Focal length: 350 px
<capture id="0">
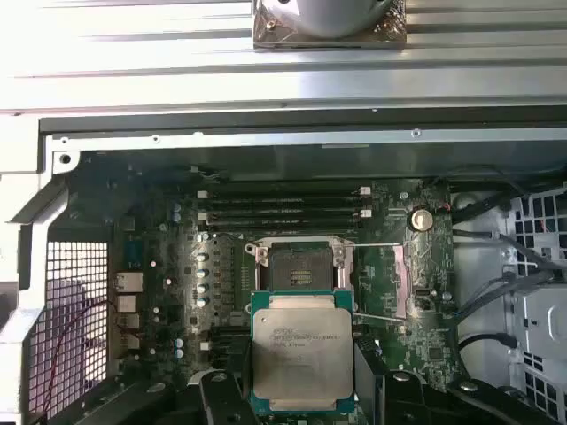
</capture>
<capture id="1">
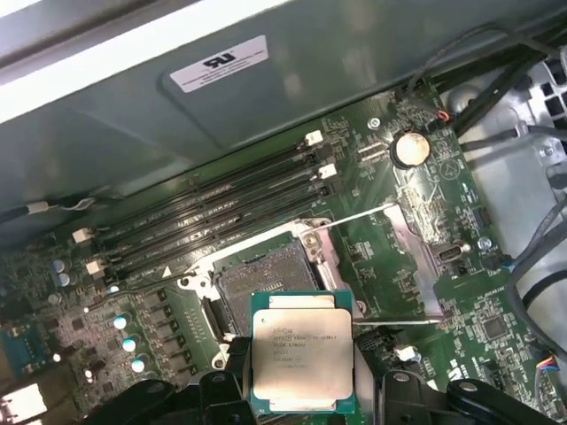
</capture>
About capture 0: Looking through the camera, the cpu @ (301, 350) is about 15.2 cm away.
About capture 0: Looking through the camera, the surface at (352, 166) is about 29.4 cm away.
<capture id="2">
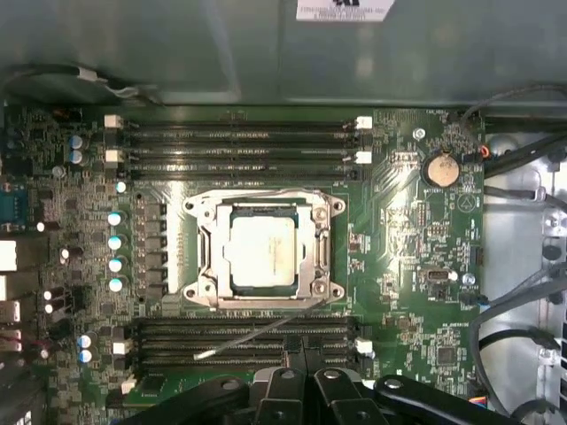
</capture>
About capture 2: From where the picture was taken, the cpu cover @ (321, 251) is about 22.1 cm away.
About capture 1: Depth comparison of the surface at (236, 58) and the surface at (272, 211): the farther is the surface at (272, 211).
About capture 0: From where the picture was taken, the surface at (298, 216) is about 33.3 cm away.
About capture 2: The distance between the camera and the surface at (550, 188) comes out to 24.8 cm.
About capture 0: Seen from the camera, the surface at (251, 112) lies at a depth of 18.7 cm.
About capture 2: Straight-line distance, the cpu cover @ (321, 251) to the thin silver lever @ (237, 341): 7.9 cm.
